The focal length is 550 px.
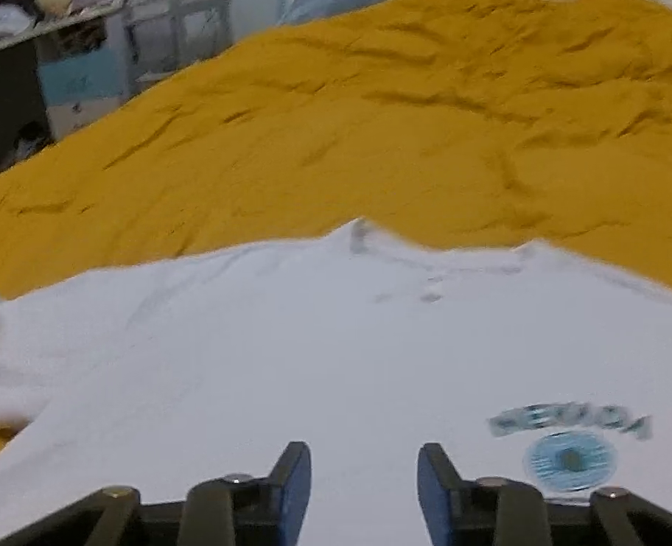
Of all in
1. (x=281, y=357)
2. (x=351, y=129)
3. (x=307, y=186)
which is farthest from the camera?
(x=351, y=129)

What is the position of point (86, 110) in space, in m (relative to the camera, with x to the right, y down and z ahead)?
(-0.955, -0.637, 1.912)

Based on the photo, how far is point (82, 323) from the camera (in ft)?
1.341

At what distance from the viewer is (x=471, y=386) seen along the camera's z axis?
33.8 centimetres

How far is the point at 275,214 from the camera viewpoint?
0.591 m

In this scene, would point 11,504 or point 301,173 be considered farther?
point 301,173

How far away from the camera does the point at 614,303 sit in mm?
387

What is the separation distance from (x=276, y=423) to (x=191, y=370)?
80mm

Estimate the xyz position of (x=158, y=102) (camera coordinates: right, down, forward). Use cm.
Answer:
(-33.2, -32.5, 97.0)

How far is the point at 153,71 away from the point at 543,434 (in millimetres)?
1895

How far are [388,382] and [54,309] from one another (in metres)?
0.288

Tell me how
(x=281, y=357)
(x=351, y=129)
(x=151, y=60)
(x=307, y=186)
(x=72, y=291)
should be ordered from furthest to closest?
(x=151, y=60) → (x=351, y=129) → (x=307, y=186) → (x=72, y=291) → (x=281, y=357)

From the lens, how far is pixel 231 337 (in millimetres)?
390

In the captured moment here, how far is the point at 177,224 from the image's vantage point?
23.30 inches

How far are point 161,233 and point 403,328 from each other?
30.8 cm

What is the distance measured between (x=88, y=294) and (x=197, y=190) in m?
0.258

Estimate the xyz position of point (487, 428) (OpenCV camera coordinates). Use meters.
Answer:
(0.088, 0.090, 0.305)

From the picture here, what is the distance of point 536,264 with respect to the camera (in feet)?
1.439

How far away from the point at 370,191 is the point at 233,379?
0.331m

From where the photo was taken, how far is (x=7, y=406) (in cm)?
33.2

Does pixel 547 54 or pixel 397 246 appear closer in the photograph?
pixel 397 246

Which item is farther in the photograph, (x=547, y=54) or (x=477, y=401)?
(x=547, y=54)

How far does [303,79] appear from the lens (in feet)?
3.533
